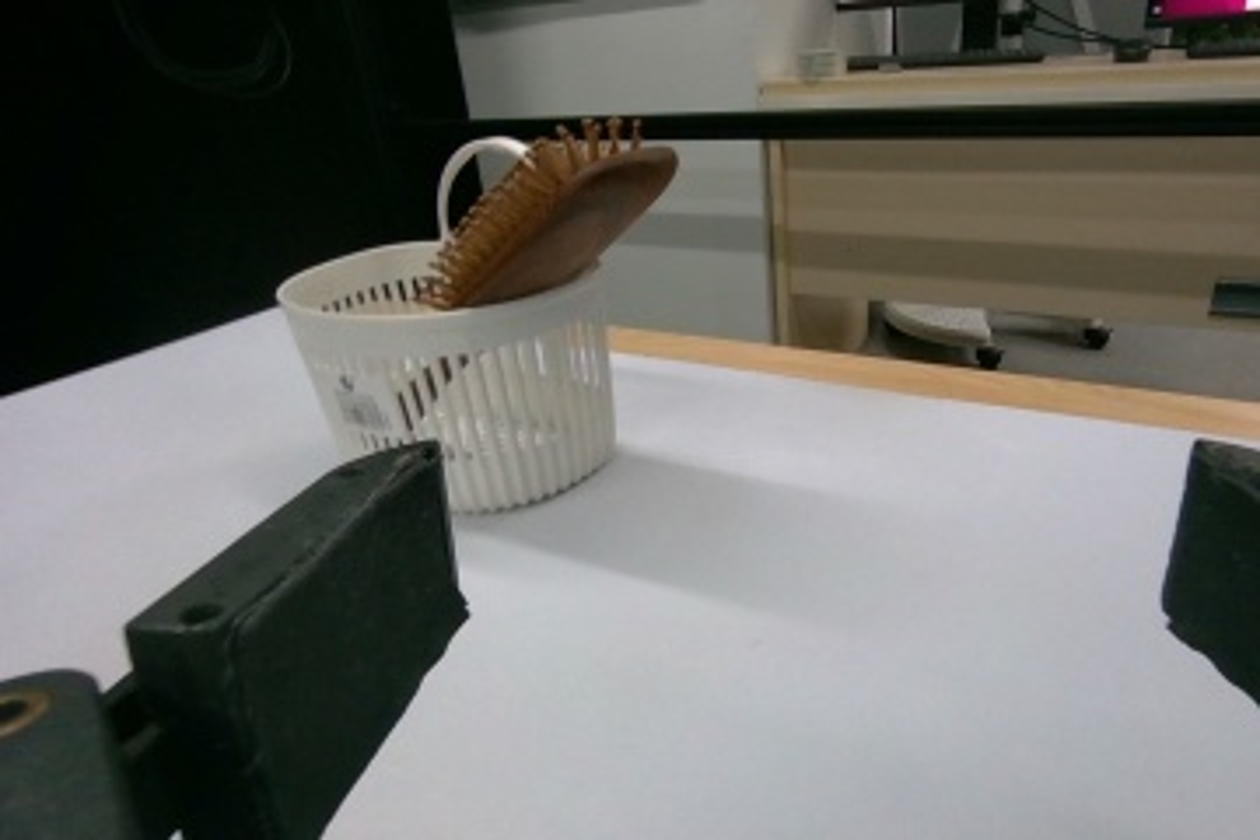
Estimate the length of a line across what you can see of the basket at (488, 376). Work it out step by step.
True size ~ 13.2 cm
Edge pixels: (315, 391), (608, 361)
Size in pixels = sqrt((608 - 315)**2 + (391 - 361)**2) = 295 px
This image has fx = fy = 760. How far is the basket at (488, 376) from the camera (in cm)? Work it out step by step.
Depth = focal length * true size / size in pixels = 760 * 13.2 / 295 = 34.0 cm
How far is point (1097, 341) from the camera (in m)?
2.04
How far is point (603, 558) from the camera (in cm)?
32.0
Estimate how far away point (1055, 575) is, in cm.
29.1
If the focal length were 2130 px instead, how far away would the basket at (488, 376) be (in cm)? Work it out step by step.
Depth = focal length * true size / size in pixels = 2130 * 13.2 / 295 = 95.3 cm
